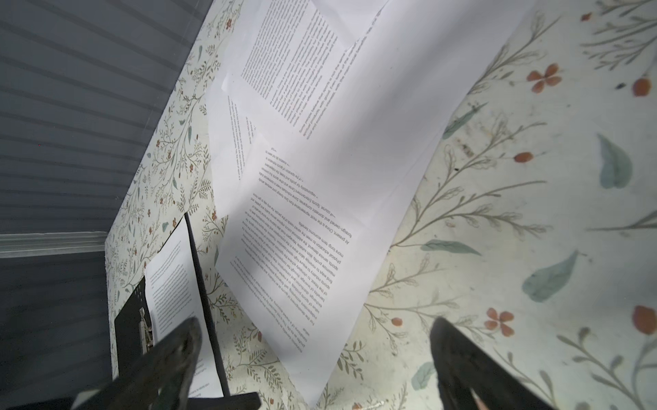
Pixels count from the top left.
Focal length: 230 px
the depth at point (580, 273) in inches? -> 4.6
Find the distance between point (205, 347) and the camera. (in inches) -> 13.0
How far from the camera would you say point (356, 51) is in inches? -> 8.1
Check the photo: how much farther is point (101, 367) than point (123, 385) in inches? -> 22.8
